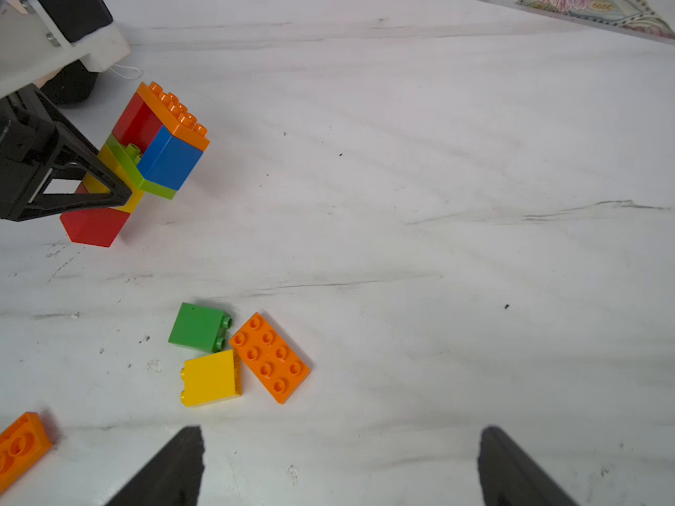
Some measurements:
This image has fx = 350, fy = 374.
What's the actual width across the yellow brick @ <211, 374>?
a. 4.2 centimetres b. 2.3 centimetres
a.

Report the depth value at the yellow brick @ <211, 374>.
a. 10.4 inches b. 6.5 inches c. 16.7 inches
a.

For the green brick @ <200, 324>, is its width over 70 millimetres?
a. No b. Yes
a.

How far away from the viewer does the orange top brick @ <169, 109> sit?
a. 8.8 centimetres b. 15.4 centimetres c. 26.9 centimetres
c.

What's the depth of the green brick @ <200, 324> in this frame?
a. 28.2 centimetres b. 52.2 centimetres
a.

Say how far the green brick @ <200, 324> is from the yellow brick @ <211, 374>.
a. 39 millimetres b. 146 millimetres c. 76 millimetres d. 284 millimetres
a.

